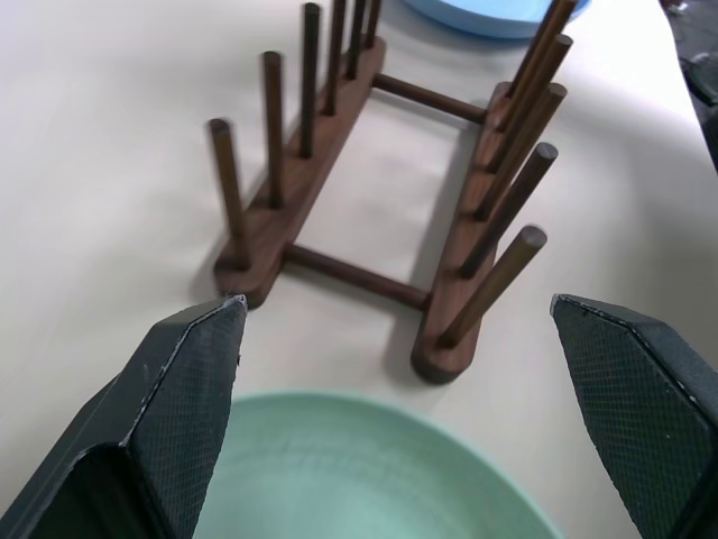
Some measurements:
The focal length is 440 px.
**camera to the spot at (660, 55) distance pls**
384 millimeters.

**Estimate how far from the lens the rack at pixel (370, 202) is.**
240 millimeters.

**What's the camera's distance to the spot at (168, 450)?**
64 millimeters.

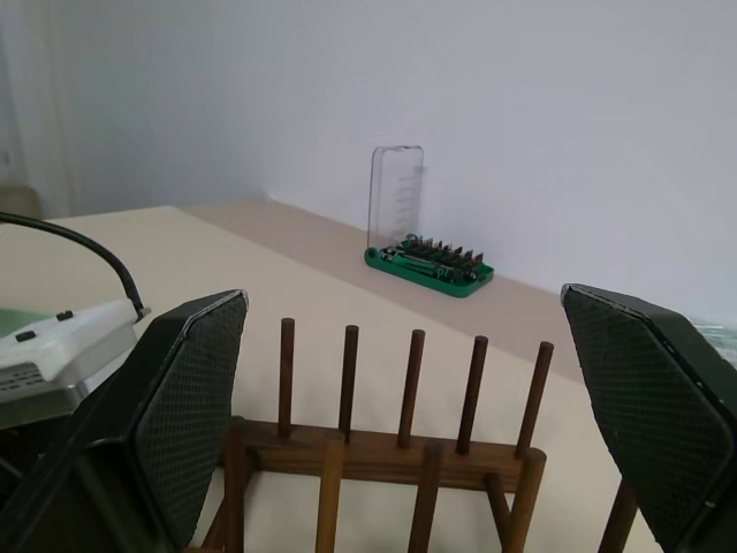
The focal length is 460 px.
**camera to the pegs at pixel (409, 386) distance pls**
242 millimeters.

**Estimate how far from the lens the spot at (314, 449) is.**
267 millimeters.

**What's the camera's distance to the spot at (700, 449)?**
62 millimeters.

